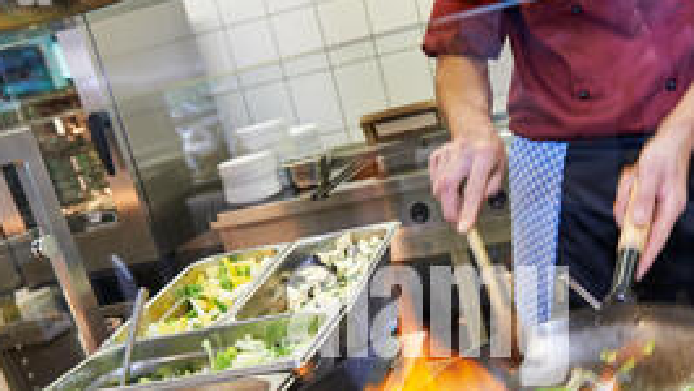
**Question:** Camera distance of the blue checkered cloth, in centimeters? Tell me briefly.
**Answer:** Close to 117 cm.

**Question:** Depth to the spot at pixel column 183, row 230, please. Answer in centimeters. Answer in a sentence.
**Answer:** I'd say 133 cm.

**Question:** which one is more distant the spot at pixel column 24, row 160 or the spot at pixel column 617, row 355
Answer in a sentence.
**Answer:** That would be the spot at pixel column 24, row 160.

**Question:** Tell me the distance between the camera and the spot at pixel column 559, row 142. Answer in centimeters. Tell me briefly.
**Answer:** Approximately 114 cm.

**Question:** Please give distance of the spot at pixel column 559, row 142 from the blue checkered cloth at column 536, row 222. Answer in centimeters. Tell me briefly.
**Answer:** roughly 9 cm

